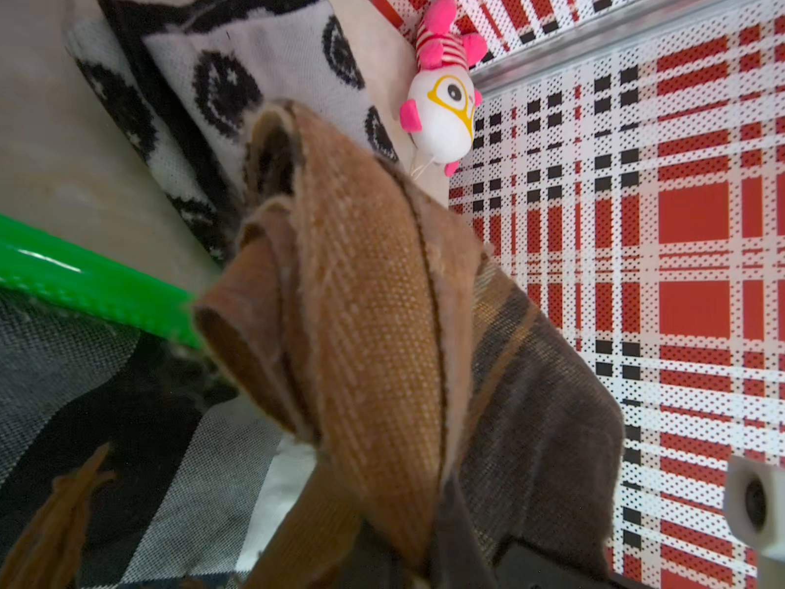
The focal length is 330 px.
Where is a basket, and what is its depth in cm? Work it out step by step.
Location: (63, 269)
Endpoints: (58, 304), (76, 245)
Apparent size = sqrt((76 - 58)^2 + (304 - 245)^2) = 62 px
True size: about 2.8 cm
Depth = focal length * true size / apparent size = 330 * 2.8 / 62 = 14.9 cm
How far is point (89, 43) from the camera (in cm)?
19.1
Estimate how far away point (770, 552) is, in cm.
12.8
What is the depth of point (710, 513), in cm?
42.2
